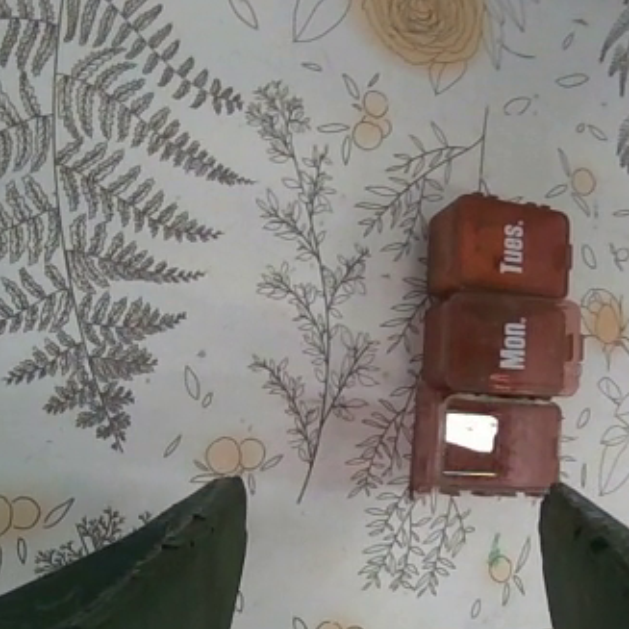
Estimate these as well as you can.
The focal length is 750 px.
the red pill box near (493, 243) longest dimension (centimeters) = 4
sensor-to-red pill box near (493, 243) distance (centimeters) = 22
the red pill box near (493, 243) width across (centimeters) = 3
